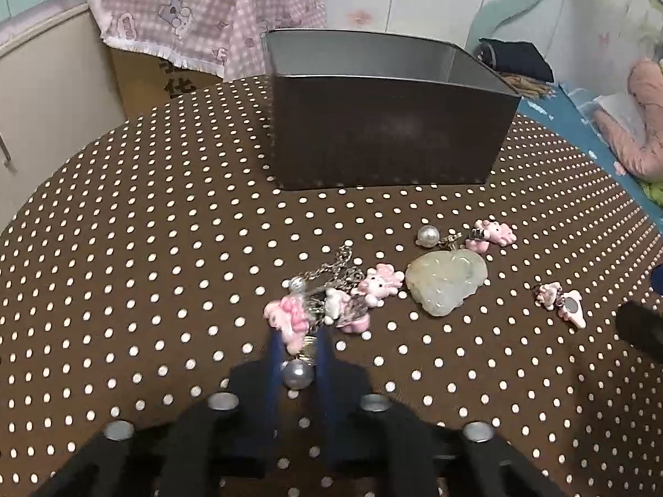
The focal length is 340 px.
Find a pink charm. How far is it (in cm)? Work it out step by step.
Pixel: (286, 314)
Opposite edges: (281, 298), (295, 354)
Size in pixels = √((295 - 281)² + (354 - 298)²) = 58 px
Actual size ≈ 2.3 cm
Distance = focal length · actual size / size in pixels = 340 · 2.3 / 58 = 13.5 cm
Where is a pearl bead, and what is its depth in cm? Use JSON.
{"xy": [426, 237], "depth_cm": 16.0}
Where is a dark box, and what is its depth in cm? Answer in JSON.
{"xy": [365, 108], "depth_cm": 15.1}
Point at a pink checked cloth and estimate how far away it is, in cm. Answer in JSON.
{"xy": [200, 9], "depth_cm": 60.2}
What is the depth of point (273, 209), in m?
0.179
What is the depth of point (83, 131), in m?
0.753
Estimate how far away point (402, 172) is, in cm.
18.7
